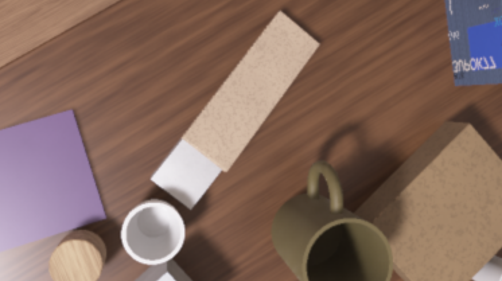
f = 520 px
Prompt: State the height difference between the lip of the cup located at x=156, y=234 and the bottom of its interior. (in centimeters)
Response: 4.2

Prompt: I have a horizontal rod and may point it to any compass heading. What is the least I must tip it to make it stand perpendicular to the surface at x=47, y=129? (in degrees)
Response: 90

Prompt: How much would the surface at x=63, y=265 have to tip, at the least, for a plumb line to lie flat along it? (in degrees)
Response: 90

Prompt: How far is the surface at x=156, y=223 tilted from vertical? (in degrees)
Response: 90

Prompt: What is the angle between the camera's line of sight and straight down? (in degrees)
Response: 11

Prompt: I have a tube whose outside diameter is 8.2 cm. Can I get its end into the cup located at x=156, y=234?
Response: no

